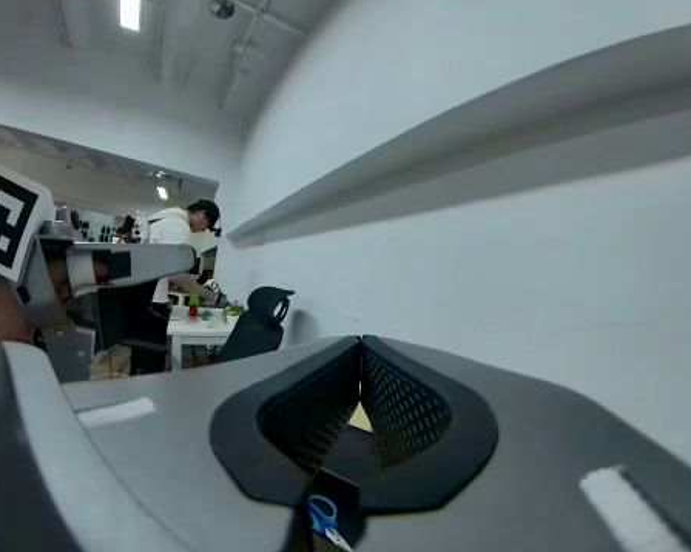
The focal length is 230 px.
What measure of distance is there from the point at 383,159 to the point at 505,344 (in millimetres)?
556

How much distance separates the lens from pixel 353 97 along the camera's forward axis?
0.621 meters

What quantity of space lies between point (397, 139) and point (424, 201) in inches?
7.58

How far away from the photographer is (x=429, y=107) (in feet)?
1.266

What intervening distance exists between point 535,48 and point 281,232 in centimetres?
144.0

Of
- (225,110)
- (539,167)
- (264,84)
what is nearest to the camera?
(539,167)

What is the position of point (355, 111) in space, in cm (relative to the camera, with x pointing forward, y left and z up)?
(60.7, -2.5, 50.7)

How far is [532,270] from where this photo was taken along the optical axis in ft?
1.259

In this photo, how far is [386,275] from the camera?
2.341 ft

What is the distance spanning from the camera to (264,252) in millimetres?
1691

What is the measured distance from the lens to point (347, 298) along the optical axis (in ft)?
2.844

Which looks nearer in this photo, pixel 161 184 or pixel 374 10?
pixel 374 10

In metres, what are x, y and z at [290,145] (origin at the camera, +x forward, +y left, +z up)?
(1.040, 0.289, 0.645)

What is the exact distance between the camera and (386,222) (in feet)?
2.342

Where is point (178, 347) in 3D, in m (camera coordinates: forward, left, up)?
(1.098, 0.864, -0.403)

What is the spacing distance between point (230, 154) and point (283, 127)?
1.691 m

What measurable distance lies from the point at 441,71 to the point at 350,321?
799 mm

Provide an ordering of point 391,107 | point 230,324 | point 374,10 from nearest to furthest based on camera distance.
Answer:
1. point 391,107
2. point 374,10
3. point 230,324

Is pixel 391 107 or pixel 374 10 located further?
pixel 374 10

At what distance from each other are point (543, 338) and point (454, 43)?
658 millimetres

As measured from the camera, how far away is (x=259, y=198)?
1374 mm

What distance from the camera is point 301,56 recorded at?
3.980 feet

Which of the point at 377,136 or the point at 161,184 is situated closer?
the point at 377,136
